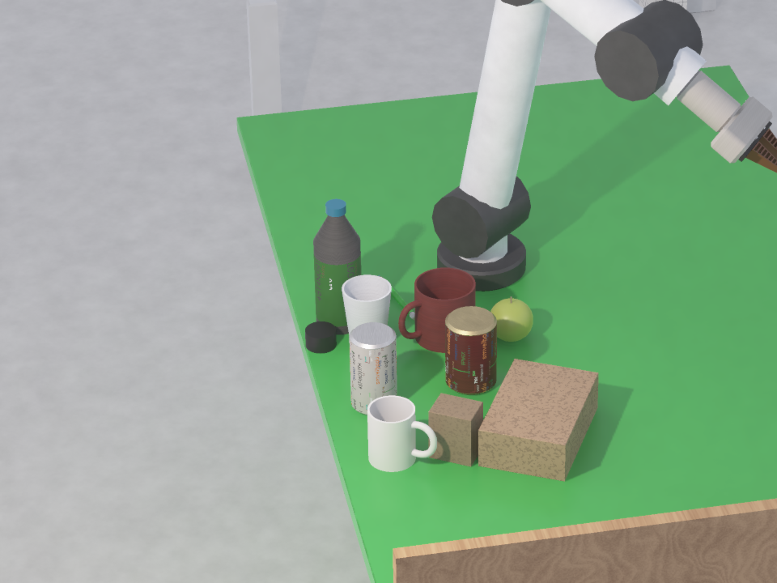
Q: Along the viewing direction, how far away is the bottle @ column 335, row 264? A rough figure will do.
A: 4.1 meters
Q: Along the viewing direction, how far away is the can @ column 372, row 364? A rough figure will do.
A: 3.9 meters
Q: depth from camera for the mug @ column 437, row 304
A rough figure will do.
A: 4.0 meters
